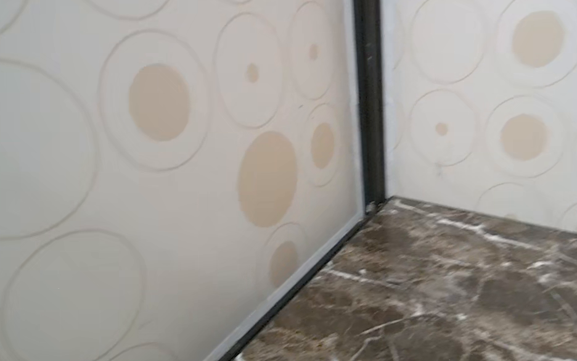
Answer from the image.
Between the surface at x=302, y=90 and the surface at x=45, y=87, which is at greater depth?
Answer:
The surface at x=302, y=90.
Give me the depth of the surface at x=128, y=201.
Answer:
35.8 centimeters.
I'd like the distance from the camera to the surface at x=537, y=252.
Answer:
45.0 centimeters.
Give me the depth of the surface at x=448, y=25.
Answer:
53.1 centimeters.
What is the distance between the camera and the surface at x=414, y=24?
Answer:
55.8 centimeters.
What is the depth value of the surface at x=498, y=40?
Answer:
49.8 centimeters.
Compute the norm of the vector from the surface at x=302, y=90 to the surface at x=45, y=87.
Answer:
28.0 centimeters.
